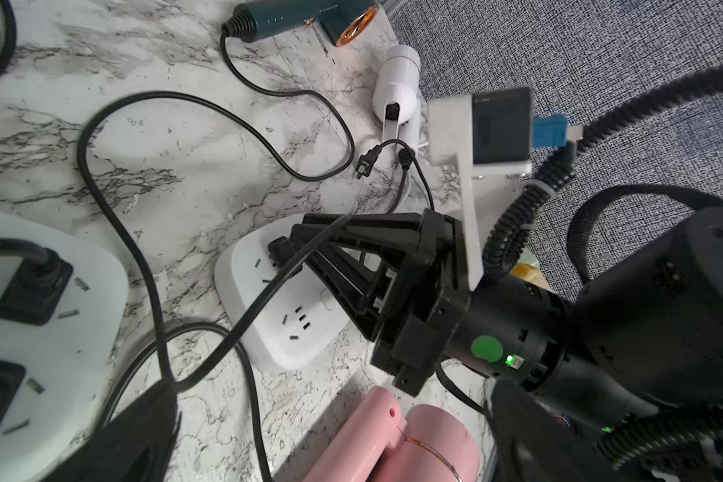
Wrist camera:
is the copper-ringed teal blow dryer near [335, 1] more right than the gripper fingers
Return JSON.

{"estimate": true}

